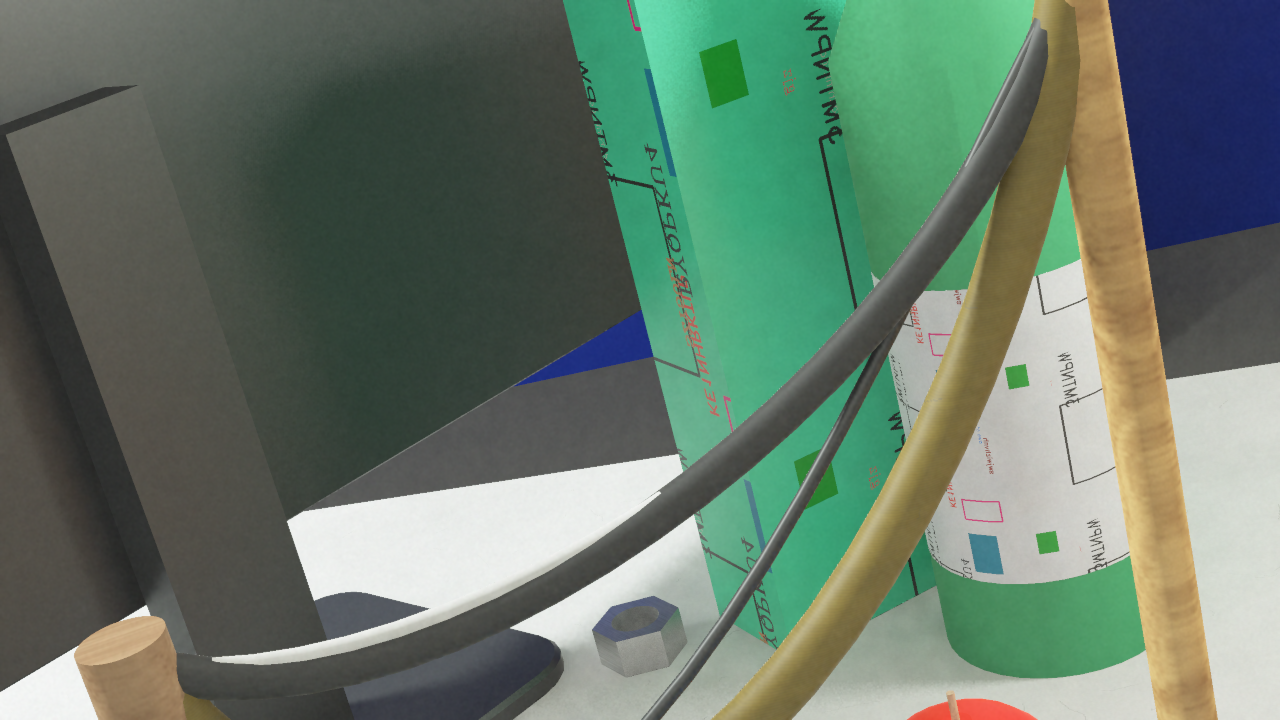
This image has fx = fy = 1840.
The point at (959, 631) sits 69.9 centimetres from the camera.
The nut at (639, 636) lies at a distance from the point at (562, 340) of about 16.9 centimetres.
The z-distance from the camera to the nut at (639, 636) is 74.7 centimetres.
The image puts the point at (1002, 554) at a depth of 66.4 centimetres.
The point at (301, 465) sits 75.6 centimetres from the camera.
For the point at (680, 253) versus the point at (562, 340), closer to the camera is the point at (680, 253).
